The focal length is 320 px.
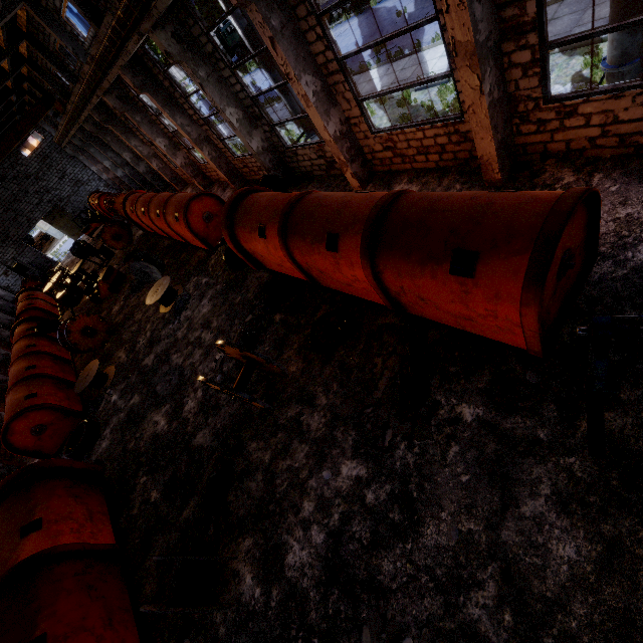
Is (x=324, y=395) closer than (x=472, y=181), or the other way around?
(x=324, y=395)

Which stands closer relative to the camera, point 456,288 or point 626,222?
point 456,288

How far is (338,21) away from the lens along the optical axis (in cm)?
2512

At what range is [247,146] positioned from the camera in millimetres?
12594

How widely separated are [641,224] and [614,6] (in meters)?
3.73

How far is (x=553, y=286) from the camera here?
4.75 m

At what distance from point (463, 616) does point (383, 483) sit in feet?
6.40

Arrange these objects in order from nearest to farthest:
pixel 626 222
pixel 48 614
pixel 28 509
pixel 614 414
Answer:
pixel 614 414
pixel 626 222
pixel 48 614
pixel 28 509

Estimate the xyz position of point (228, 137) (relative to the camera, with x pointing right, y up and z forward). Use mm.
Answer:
(-4209, 8351, 14562)

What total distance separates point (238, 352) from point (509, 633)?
6430 mm

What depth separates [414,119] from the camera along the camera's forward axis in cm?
1212

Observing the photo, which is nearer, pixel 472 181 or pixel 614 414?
pixel 614 414

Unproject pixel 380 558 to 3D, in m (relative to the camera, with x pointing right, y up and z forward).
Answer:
(0.95, -3.82, 5.19)

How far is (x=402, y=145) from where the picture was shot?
9.23 meters

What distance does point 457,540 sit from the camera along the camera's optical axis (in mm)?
4777

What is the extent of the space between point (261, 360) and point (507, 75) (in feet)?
25.1

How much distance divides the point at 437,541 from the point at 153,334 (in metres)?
13.3

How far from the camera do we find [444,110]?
10.5 m

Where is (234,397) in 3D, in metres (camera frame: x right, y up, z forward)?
(-2.04, -1.78, 7.55)

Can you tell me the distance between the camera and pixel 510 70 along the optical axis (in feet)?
20.3

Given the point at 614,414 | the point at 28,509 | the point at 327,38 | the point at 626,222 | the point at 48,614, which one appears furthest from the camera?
the point at 28,509

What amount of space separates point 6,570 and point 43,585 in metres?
1.16

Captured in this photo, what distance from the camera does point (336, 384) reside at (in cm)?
741
